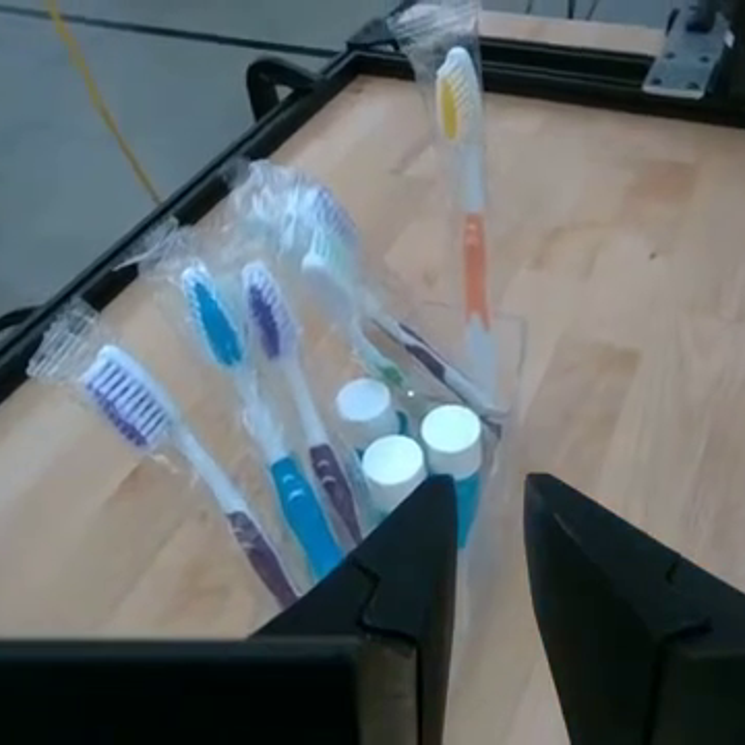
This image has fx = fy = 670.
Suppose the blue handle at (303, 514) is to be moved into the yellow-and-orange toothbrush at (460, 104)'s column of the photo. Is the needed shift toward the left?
no
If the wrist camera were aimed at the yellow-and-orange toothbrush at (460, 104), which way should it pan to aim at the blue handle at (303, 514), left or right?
left
